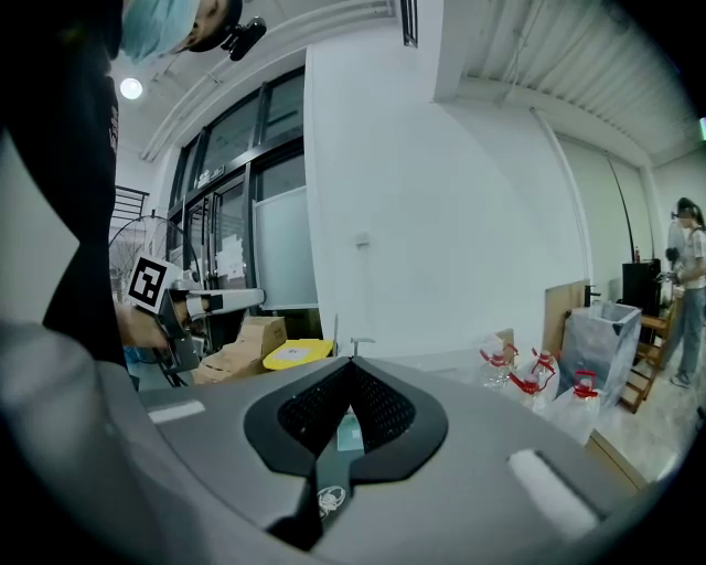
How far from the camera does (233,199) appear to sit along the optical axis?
178.2cm

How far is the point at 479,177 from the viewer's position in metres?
0.89

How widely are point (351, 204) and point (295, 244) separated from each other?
0.74 m

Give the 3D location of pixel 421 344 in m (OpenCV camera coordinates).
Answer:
(0.465, 0.457, 1.046)

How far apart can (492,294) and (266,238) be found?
2.09m

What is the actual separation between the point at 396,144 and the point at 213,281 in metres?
2.58

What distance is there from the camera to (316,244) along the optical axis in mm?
1166

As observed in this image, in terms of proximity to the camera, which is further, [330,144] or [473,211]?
[330,144]

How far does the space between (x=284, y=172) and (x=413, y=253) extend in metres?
1.67

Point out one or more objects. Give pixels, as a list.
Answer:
- water jugs (531, 380)

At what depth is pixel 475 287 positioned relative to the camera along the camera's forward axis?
0.95 metres

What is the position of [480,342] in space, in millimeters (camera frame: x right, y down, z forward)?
(875, 448, 946)

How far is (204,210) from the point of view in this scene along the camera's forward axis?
73.14 inches

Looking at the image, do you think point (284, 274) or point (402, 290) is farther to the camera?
point (284, 274)

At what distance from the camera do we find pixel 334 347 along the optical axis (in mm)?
1064

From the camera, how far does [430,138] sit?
0.95 meters

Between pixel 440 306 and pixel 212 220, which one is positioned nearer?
pixel 440 306

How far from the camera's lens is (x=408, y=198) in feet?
3.35
